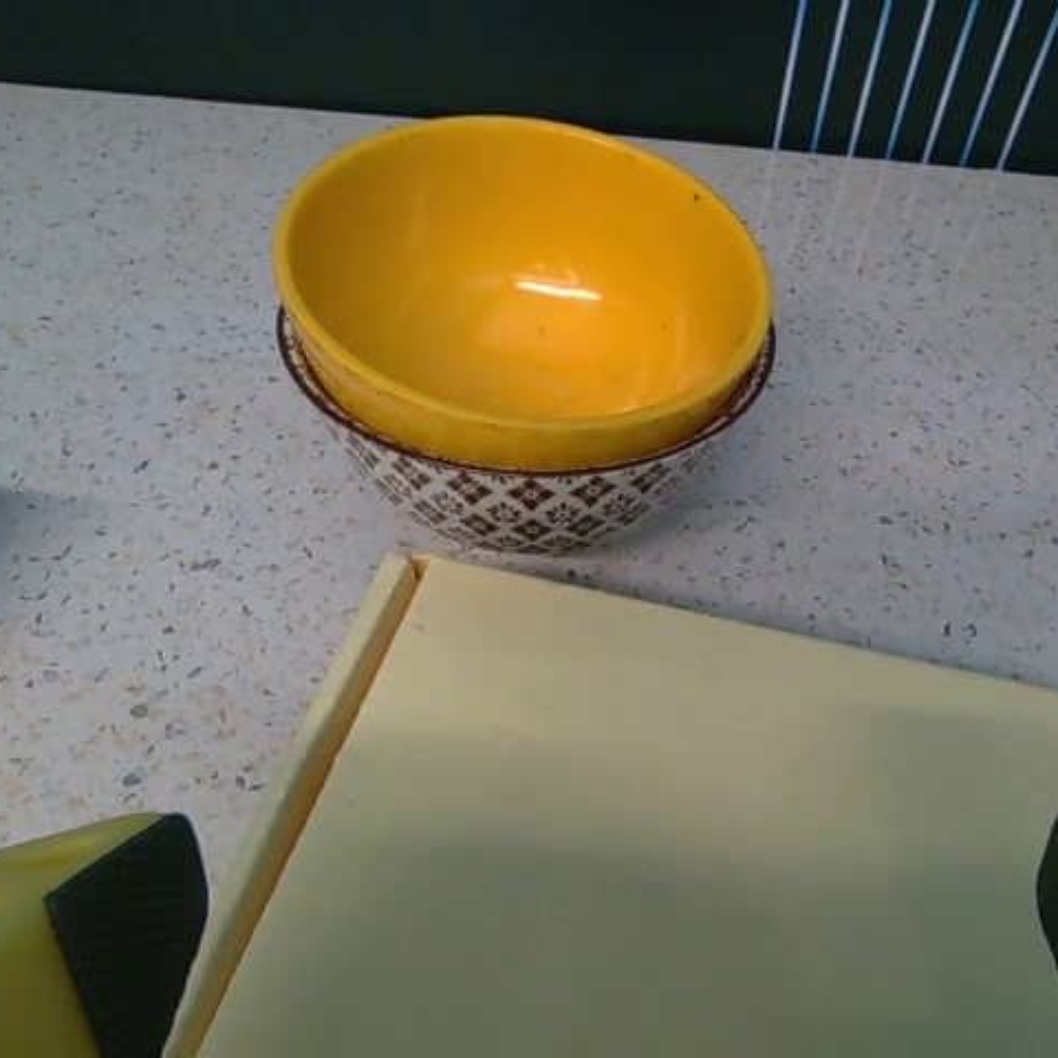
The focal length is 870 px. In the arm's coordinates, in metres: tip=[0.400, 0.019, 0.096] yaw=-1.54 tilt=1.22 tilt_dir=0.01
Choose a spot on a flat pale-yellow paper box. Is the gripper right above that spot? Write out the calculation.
Flat pale-yellow paper box: pixel (673, 818)
Going straight down, the gripper lands at: (602, 986)
Error right in the picture ~ 0.012 m
Error up in the picture ~ 0.026 m
Picture right, in the arm's axes = (cos(yaw), sin(yaw)) = (cos(-1.54), sin(-1.54)) = (0.031, -1.000)
Picture up, in the arm's axes = (-sin(yaw), cos(yaw)) = (1.000, 0.031)
Move = error right * picture right + error up * picture up = 0.012 * (0.031, -1.000) + 0.026 * (1.000, 0.031) = (0.026, -0.011) m
New position = tip + move = (0.400, 0.019) + (0.026, -0.011) = (0.426, 0.008) m
Distance to move = sqrt(0.026**2 + (-0.011)**2) = 0.028 m
Lined up (within 0.02 m)? 0.028 >= 0.02, so no
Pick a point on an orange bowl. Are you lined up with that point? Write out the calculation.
Orange bowl: pixel (523, 298)
Going straight down, the gripper lands at: (602, 986)
Error right in the picture ~ -0.023 m
Error up in the picture ~ 0.174 m
Picture right, in the arm's axes = (cos(yaw), sin(yaw)) = (cos(-1.54), sin(-1.54)) = (0.031, -1.000)
Picture up, in the arm's axes = (-sin(yaw), cos(yaw)) = (1.000, 0.031)
Move = error right * picture right + error up * picture up = -0.023 * (0.031, -1.000) + 0.174 * (1.000, 0.031) = (0.173, 0.028) m
New position = tip + move = (0.400, 0.019) + (0.173, 0.028) = (0.573, 0.047) m
Distance to move = sqrt(0.173**2 + 0.028**2) = 0.175 m
Lined up (within 0.02 m)? 0.175 >= 0.02, so no
